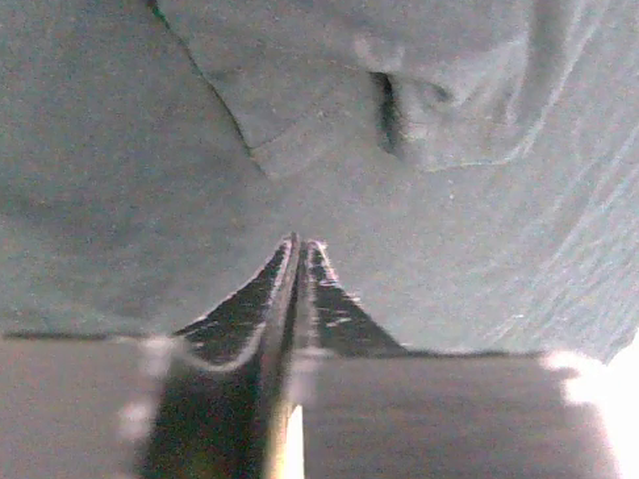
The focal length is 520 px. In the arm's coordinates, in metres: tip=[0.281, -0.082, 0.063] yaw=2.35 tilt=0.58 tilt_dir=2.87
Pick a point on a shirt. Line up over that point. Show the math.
Shirt: pixel (297, 120)
Where the gripper would land: (236, 167)
Error right in the image ≈ 0.024 m
Error up in the image ≈ 0.014 m
Image right, in the arm's axes = (cos(yaw), sin(yaw)) = (cos(2.35), sin(2.35)) = (-0.703, 0.711)
Image up, in the arm's axes = (-sin(yaw), cos(yaw)) = (-0.711, -0.703)
Move = error right × image right + error up × image up = 0.024 × (-0.703, 0.711) + 0.014 × (-0.711, -0.703) = (-0.027, 0.007) m
New position = tip + move = (0.281, -0.082) + (-0.027, 0.007) = (0.254, -0.075) m
Length of the move = √((-0.027)² + 0.007²) = 0.028 m
Lined up to begin with (within 0.02 m)? 0.028 ≥ 0.02, so no
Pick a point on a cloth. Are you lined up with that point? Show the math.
Cloth: pixel (100, 67)
Where the gripper would land: (236, 167)
Error right in the image ≈ -0.036 m
Error up in the image ≈ 0.044 m
Image right, in the arm's axes = (cos(yaw), sin(yaw)) = (cos(2.35), sin(2.35)) = (-0.703, 0.711)
Image up, in the arm's axes = (-sin(yaw), cos(yaw)) = (-0.711, -0.703)
Move = error right × image right + error up × image up = -0.036 × (-0.703, 0.711) + 0.044 × (-0.711, -0.703) = (-0.006, -0.057) m
New position = tip + move = (0.281, -0.082) + (-0.006, -0.057) = (0.275, -0.139) m
Length of the move = √((-0.006)² + (-0.057)²) = 0.057 m
Lined up (within 0.02 m)? 0.057 ≥ 0.02, so no
